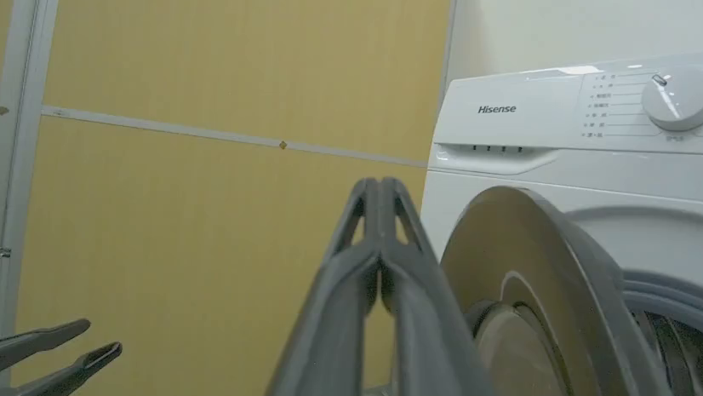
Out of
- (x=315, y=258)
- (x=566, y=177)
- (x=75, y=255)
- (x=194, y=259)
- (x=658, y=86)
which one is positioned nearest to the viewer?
(x=658, y=86)

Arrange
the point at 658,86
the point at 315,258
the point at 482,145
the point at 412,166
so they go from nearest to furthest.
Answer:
the point at 658,86, the point at 482,145, the point at 315,258, the point at 412,166

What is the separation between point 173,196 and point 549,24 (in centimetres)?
106.9

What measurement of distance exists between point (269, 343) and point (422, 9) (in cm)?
107.4

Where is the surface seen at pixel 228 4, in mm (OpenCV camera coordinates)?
(-292, -458, 971)

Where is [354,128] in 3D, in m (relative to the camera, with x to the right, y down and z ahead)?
(0.009, -0.198, 1.179)

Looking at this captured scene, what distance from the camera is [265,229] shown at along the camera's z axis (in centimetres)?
107.5

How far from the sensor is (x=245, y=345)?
1084 mm

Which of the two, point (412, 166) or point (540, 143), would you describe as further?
point (412, 166)

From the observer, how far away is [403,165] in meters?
1.279

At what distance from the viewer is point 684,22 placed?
835 millimetres

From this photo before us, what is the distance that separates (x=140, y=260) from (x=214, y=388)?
36.9 centimetres

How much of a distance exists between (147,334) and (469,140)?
83.0cm

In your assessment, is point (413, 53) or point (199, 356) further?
point (413, 53)

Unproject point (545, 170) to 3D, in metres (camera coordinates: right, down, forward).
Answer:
(0.218, -0.030, 0.458)

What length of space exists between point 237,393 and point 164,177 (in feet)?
1.867

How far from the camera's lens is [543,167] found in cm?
46.0

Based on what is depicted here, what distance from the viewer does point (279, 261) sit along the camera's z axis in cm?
110.3

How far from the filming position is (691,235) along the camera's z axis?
34.7 cm

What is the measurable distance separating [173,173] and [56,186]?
21.7 cm

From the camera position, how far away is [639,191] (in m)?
0.379

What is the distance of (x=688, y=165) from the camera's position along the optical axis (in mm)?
351

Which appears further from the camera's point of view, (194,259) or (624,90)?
(194,259)
